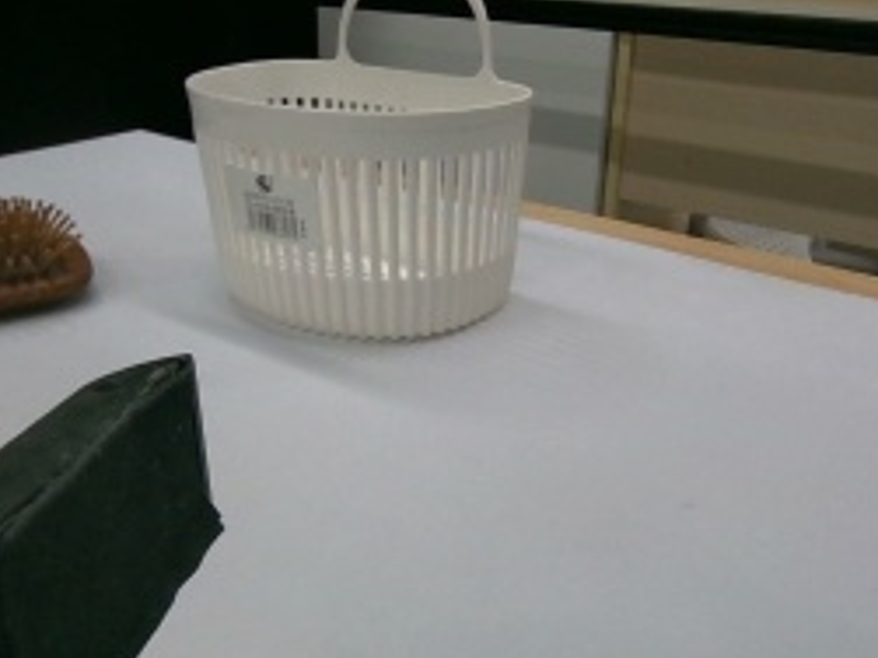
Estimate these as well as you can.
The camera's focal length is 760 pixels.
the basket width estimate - 14.3 cm
